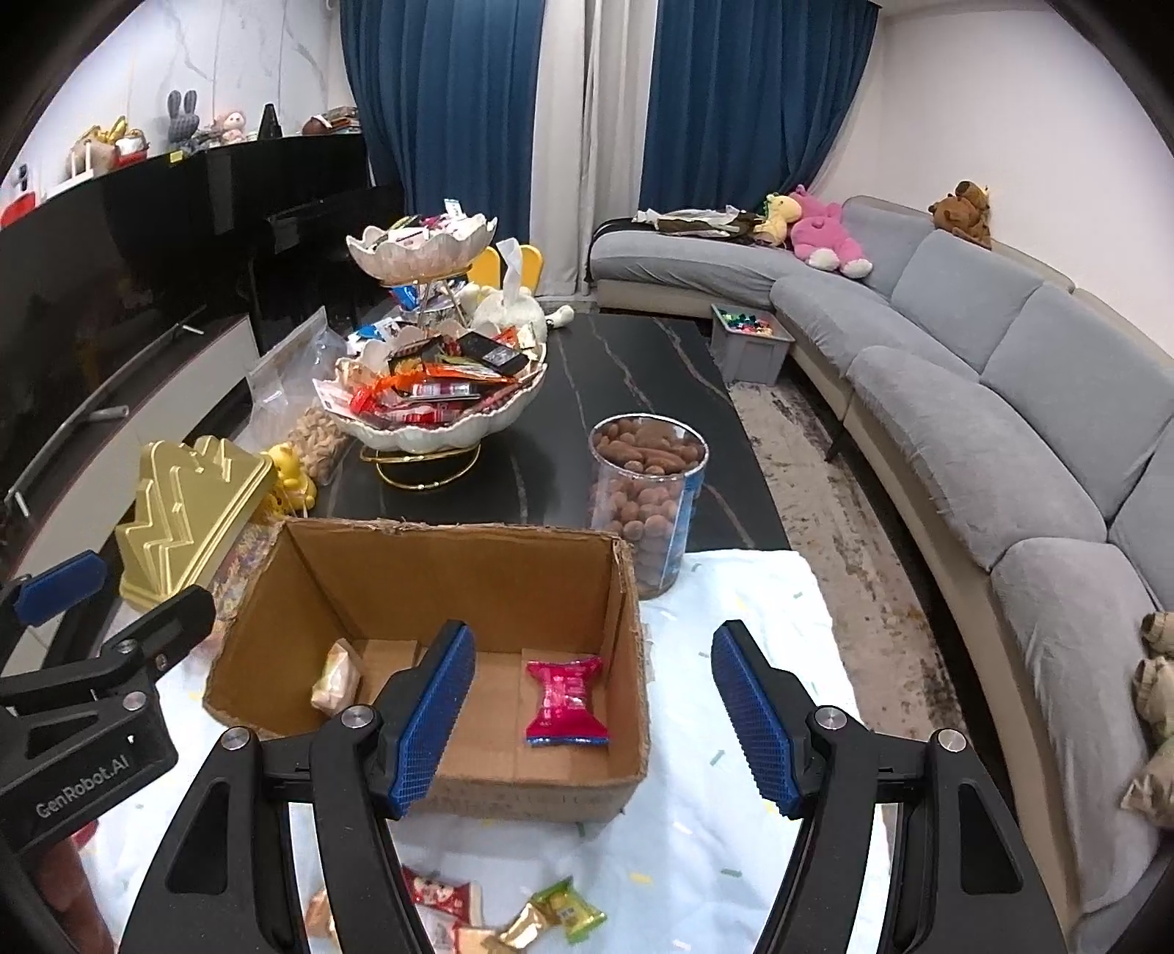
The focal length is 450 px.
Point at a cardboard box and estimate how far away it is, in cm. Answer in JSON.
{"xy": [532, 591], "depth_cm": 30.0}
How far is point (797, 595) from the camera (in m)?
0.414
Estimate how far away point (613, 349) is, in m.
0.827
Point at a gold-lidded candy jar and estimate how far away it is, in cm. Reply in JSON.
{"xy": [650, 459], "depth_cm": 38.7}
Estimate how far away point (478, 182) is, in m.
1.913
